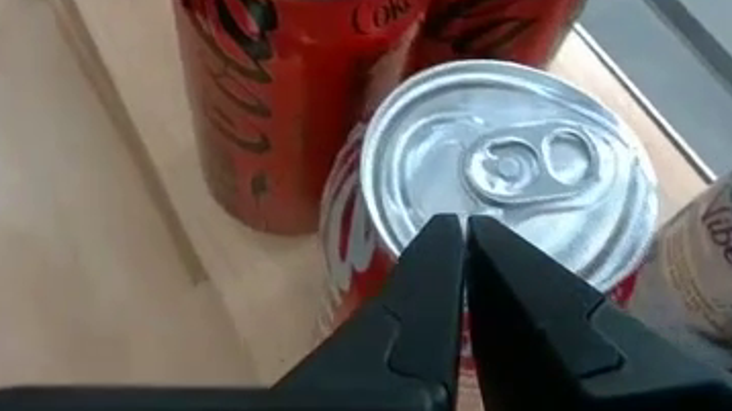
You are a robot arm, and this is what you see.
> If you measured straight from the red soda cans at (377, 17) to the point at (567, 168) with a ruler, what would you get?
About 5.5 cm
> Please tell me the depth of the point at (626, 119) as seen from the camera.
About 28.3 cm
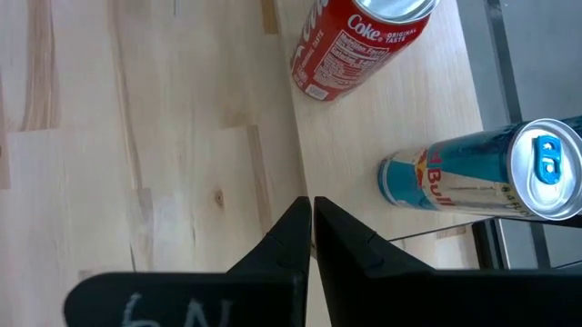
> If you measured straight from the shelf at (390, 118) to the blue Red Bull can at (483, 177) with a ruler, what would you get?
About 13.5 cm
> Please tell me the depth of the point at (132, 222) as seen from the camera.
About 26.8 cm
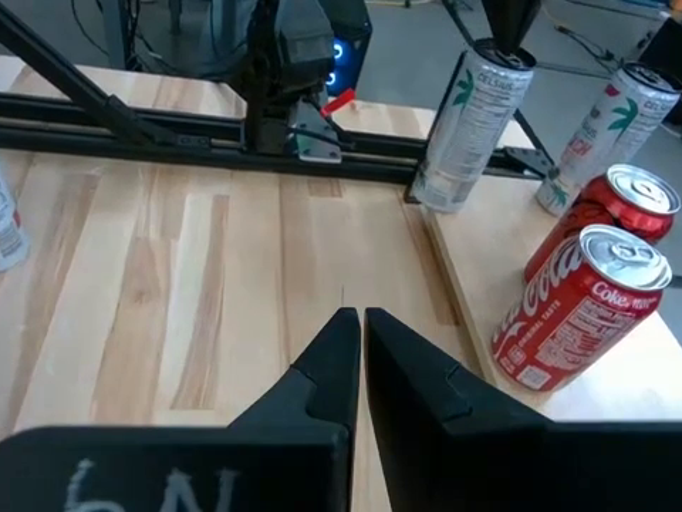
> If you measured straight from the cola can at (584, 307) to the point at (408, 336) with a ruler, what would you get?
About 23.4 cm
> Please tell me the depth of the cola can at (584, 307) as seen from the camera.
About 28.1 cm
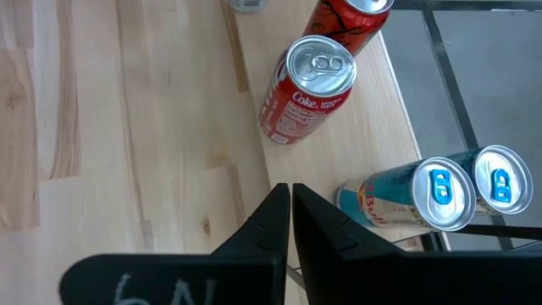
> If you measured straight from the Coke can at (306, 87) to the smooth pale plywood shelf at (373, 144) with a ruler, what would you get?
About 17.6 cm
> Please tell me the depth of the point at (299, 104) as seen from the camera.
About 21.5 cm
